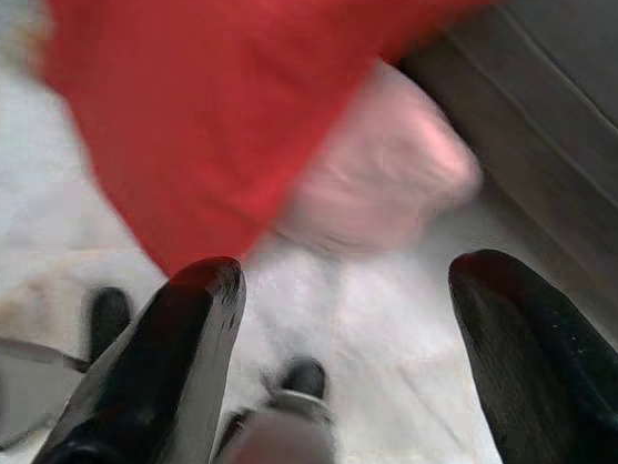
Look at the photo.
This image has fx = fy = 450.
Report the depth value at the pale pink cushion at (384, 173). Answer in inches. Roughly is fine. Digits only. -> 15
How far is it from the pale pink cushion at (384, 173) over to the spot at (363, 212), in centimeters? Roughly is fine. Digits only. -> 6
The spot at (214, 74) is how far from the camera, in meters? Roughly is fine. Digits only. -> 0.26
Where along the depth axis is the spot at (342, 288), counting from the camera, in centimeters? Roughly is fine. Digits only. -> 64
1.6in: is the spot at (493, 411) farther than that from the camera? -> yes
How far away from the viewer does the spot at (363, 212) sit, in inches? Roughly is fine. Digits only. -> 17
